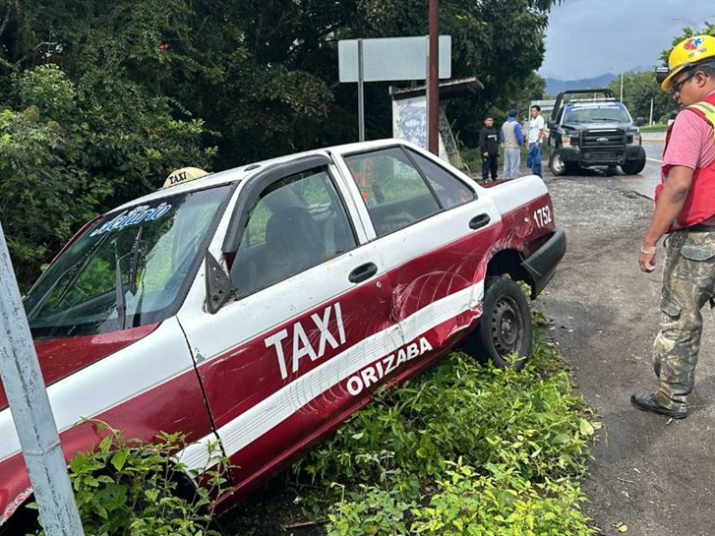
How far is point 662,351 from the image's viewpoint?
3.74 m

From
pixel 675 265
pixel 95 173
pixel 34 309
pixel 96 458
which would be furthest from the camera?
pixel 95 173

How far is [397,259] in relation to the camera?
3217mm

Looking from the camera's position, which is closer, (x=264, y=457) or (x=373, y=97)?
(x=264, y=457)

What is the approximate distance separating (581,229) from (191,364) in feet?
26.8

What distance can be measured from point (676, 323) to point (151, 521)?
10.5 feet

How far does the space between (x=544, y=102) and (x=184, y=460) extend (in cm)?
3319

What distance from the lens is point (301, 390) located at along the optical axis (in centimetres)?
261

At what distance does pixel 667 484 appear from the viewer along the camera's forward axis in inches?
121

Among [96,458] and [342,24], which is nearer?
[96,458]

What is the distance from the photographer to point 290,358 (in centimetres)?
257

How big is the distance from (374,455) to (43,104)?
6.05m

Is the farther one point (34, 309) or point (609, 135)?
point (609, 135)

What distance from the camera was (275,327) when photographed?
2535 millimetres

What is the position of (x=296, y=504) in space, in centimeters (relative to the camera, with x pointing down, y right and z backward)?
(120, -31, -297)

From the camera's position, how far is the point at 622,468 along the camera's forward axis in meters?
3.21

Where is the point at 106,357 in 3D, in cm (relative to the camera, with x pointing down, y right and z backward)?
(33, -91, -212)

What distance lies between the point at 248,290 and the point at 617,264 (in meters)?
5.92

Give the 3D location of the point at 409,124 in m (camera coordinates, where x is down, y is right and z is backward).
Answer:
(-2.74, 0.99, -11.14)

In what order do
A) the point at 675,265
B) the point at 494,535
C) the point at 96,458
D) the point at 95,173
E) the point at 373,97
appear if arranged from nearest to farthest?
the point at 96,458, the point at 494,535, the point at 675,265, the point at 95,173, the point at 373,97

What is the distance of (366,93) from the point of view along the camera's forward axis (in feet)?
65.4

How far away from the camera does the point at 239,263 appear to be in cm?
263

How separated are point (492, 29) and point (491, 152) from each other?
610 cm
